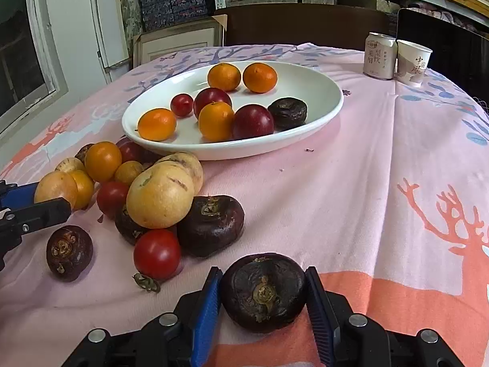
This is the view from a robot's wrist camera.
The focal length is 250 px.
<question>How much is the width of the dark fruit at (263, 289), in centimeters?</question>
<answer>About 3.9 centimeters</answer>
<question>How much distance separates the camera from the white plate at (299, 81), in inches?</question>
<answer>About 12.1 inches</answer>
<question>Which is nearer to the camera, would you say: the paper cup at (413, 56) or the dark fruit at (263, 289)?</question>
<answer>The dark fruit</answer>
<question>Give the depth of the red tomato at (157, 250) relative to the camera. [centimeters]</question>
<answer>About 12.7 centimeters</answer>
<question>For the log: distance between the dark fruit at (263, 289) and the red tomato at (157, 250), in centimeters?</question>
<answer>About 6.5 centimeters</answer>
